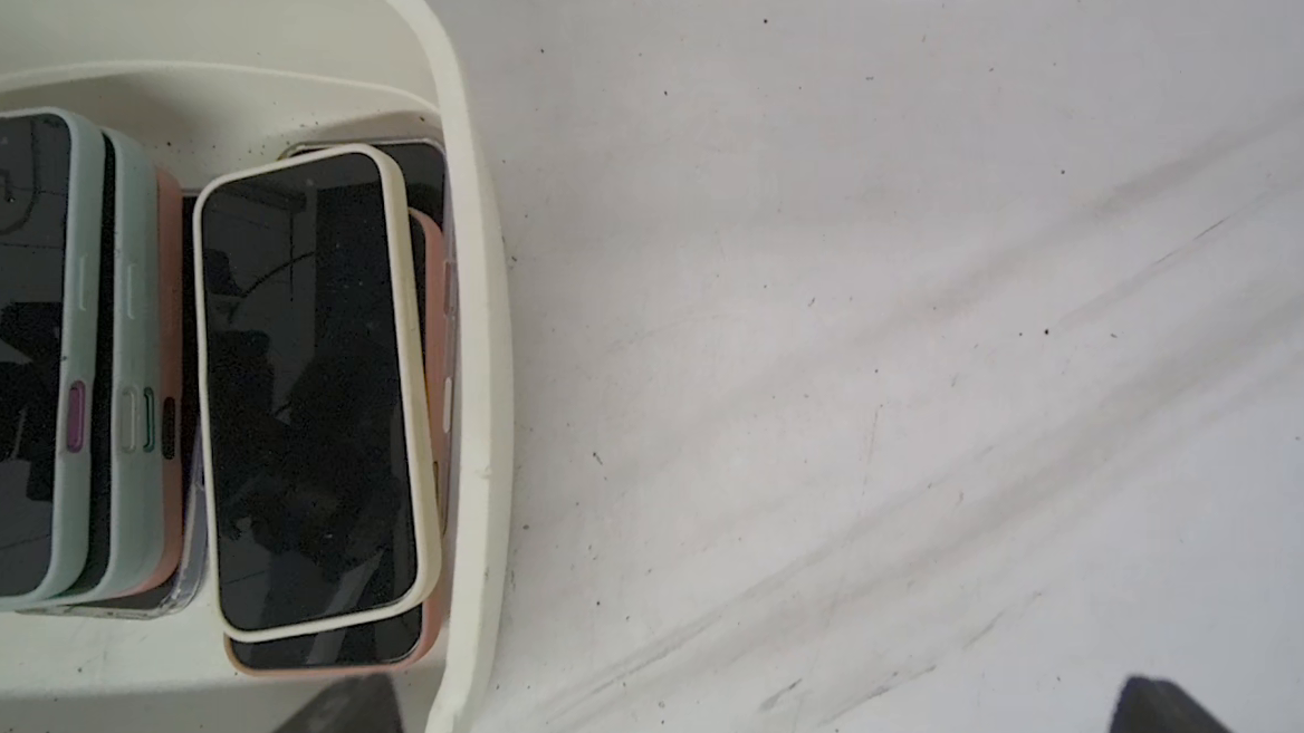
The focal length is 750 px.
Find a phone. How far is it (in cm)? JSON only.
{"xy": [317, 453], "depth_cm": 25.0}
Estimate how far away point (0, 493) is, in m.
0.237
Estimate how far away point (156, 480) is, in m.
0.257
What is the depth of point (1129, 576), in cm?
25.6
